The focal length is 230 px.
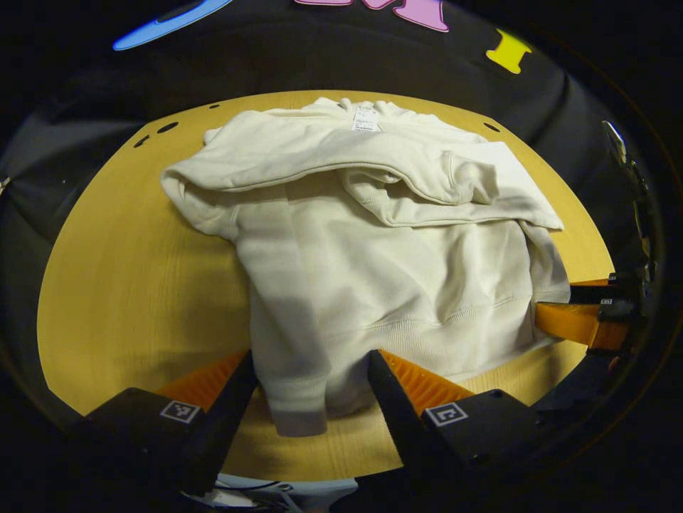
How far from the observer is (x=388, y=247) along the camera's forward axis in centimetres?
17.7

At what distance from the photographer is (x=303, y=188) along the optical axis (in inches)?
7.86

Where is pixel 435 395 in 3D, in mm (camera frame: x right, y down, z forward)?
(47, 74, 84)

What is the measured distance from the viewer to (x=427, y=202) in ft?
0.67

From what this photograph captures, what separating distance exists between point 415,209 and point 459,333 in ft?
0.41

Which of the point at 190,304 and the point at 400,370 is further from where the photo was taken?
the point at 190,304

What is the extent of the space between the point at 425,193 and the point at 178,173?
0.23 meters

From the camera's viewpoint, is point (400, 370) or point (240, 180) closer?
point (400, 370)

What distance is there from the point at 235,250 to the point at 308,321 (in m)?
0.10

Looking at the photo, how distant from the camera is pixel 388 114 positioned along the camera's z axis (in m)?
0.33

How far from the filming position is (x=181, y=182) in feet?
0.54

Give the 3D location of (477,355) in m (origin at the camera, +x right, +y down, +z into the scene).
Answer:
(0.102, 0.080, 0.130)

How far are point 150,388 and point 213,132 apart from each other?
1.218ft

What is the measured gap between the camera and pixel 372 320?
0.478ft

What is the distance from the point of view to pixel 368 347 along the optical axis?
0.14 meters

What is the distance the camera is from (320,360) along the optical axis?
0.376 ft

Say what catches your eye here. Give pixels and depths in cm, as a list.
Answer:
- garment (376, 264): 16.6 cm
- table (133, 285): 14.8 cm

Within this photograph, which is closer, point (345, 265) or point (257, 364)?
point (257, 364)
